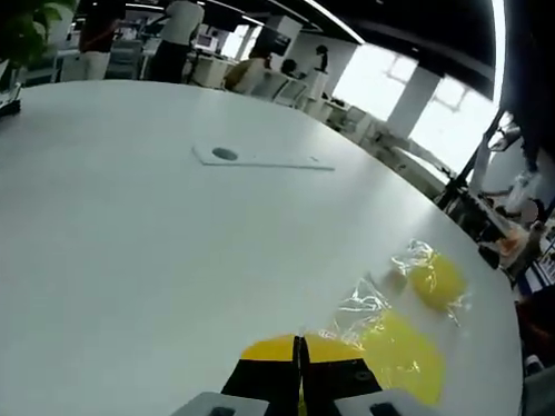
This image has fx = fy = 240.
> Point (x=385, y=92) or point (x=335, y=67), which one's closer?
point (x=385, y=92)
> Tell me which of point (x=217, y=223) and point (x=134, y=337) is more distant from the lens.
point (x=217, y=223)
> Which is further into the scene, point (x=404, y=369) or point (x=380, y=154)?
point (x=380, y=154)
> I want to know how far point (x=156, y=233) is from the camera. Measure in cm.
17.5
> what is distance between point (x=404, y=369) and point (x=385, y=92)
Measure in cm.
549.9
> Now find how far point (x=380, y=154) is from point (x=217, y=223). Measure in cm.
477.9
